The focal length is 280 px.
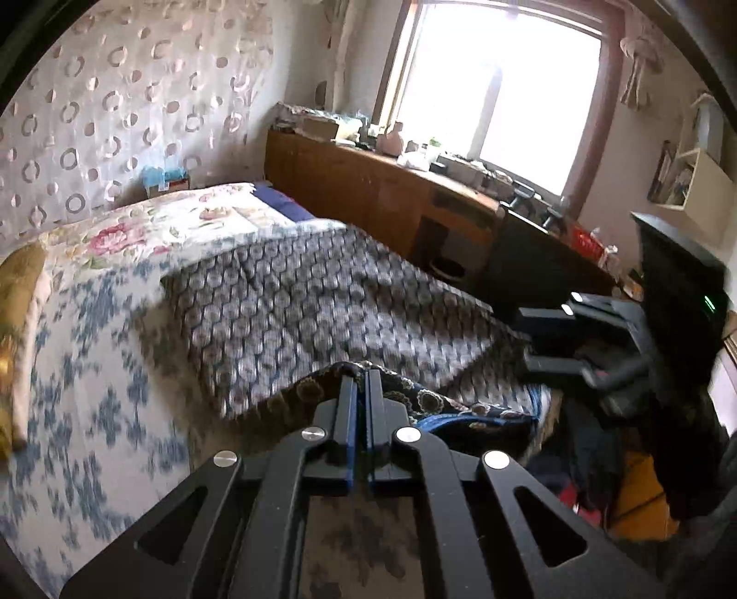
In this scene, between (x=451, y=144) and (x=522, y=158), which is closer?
(x=522, y=158)

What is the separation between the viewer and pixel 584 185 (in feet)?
3.502

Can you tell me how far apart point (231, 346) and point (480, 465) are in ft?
0.687

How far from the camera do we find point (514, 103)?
45.57 inches

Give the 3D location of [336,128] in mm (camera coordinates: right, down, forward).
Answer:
(-152, -1145, 1539)

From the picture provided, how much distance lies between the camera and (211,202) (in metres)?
1.115

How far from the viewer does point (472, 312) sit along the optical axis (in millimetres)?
311

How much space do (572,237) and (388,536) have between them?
142.1 centimetres

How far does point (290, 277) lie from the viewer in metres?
0.311

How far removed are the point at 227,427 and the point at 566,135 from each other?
1.861m

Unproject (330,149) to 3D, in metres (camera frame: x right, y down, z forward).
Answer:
(-0.188, -1.011, 1.584)

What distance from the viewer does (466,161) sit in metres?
1.480

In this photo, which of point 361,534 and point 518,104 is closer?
point 361,534

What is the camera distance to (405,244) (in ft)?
5.074

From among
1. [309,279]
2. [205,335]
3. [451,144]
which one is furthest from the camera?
[451,144]

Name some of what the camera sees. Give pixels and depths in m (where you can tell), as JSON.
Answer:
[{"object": "gold rolled bolster", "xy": [19, 322]}, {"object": "wooden cabinet", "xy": [369, 193], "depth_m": 1.553}, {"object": "dark navy cloth", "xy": [323, 299], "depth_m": 0.300}, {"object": "blue floral sheet", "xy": [92, 369]}]

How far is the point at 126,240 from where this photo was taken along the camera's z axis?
0.757m

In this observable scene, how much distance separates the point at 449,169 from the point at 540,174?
0.560 metres
